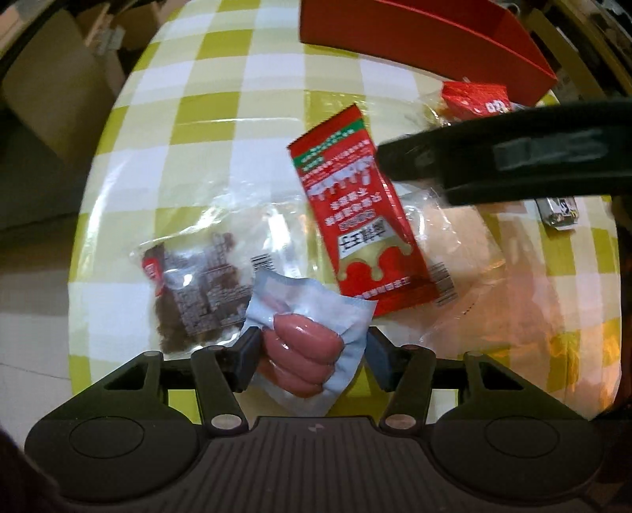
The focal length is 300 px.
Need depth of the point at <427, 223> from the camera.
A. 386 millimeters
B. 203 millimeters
B
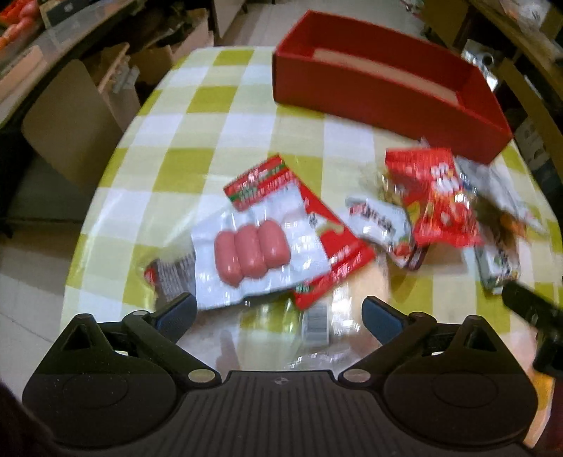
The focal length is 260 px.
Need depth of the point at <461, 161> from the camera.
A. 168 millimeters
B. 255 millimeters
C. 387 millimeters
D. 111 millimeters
B
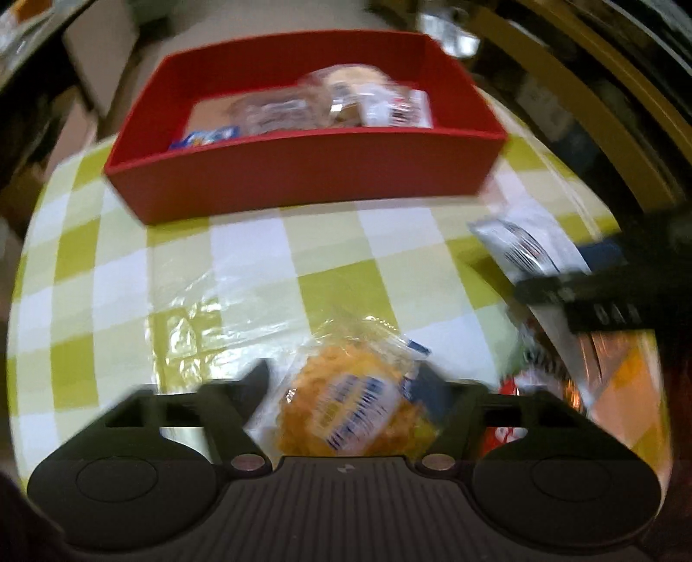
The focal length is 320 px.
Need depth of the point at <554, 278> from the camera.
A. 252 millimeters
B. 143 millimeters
B
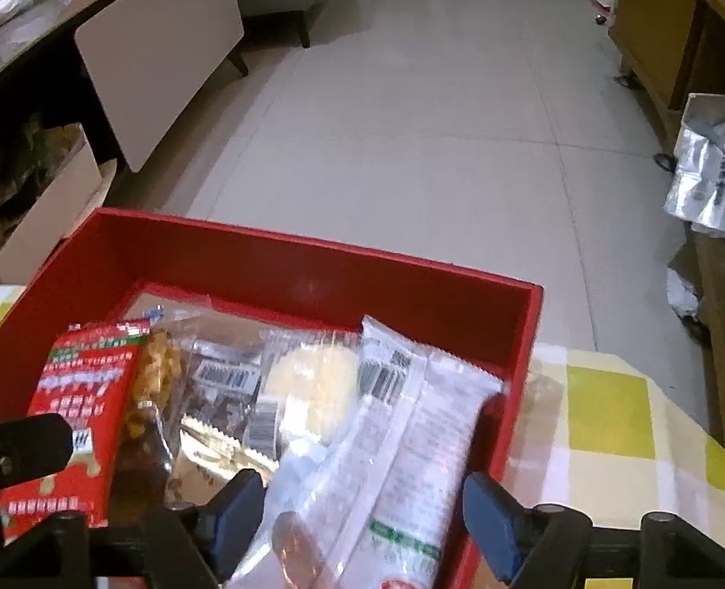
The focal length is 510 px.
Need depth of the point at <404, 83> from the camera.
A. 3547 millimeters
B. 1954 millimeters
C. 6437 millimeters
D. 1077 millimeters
D
